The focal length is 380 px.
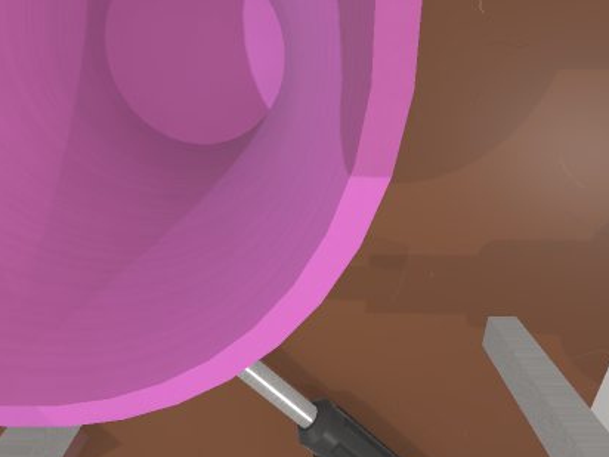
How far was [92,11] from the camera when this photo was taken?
0.085 meters

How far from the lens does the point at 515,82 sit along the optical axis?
0.323ft

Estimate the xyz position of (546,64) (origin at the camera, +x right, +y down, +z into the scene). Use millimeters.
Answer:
(63, -43, 97)

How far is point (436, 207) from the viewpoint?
0.374 feet

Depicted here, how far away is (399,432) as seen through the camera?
0.154 m

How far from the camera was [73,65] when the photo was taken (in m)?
0.083

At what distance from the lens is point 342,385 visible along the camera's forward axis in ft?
0.474

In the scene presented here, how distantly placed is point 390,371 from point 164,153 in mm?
108

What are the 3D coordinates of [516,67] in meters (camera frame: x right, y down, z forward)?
(0.055, -0.042, 0.097)

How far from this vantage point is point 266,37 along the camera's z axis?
0.091 metres

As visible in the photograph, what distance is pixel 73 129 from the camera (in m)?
0.079
